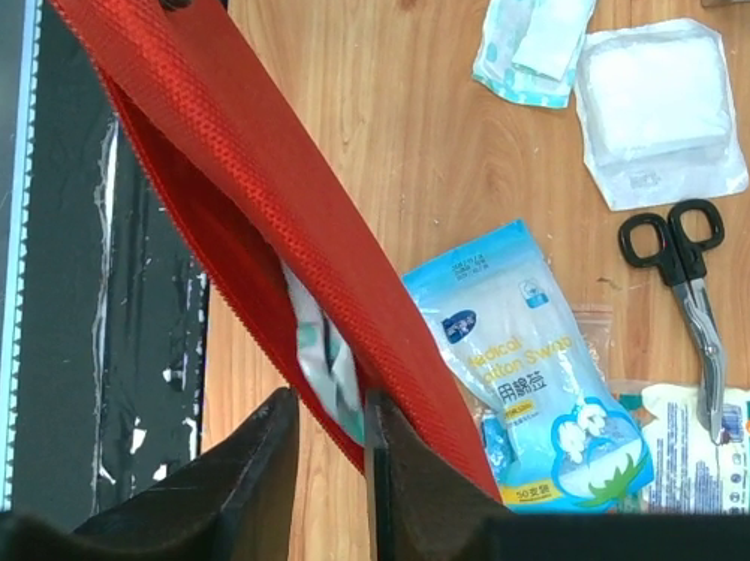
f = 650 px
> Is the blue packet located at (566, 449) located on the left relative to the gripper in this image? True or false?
False
